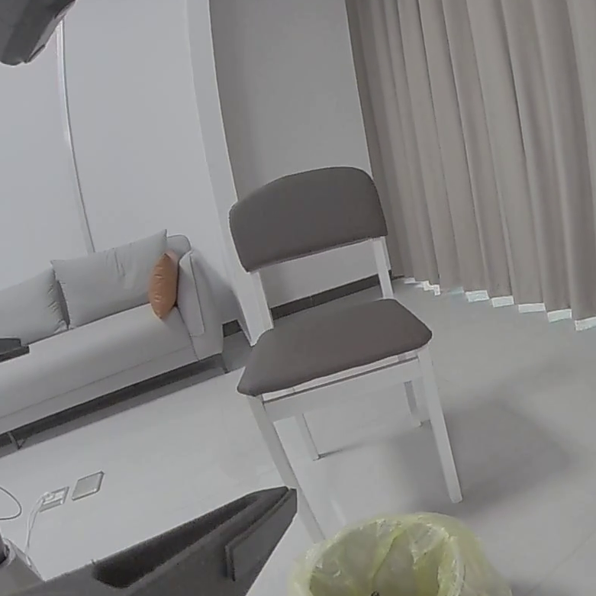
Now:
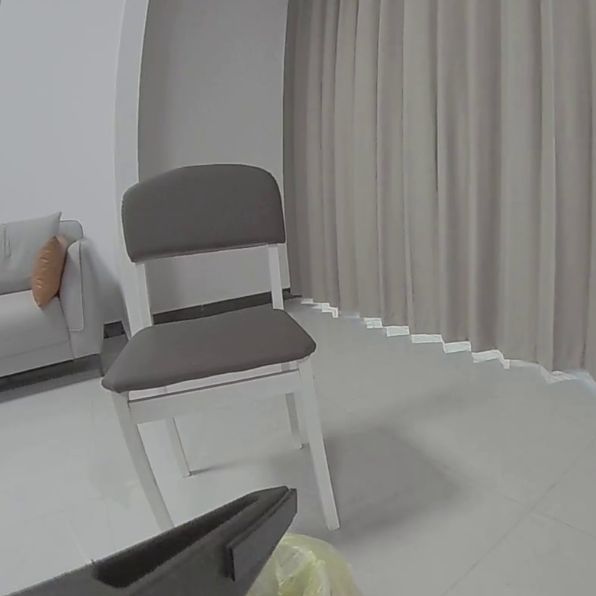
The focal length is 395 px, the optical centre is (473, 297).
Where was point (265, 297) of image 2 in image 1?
[371, 282]
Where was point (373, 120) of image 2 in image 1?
[450, 98]
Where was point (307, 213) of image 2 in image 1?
[400, 195]
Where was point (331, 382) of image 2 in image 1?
[444, 362]
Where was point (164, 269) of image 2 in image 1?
[275, 272]
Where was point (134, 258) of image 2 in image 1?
[248, 268]
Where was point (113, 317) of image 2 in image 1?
[229, 317]
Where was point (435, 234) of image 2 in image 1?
[528, 204]
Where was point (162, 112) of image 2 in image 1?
[245, 123]
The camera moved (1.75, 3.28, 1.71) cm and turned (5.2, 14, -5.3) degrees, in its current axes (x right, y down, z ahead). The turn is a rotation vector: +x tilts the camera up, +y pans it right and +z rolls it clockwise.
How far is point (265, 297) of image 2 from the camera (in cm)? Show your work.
Match in image 1: (371, 282)
Lens distortion: too large to triangulate
Depth: about 276.7 cm
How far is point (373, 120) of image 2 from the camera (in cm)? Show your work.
Match in image 1: (450, 98)
Lens distortion: too large to triangulate
Depth: about 203.9 cm
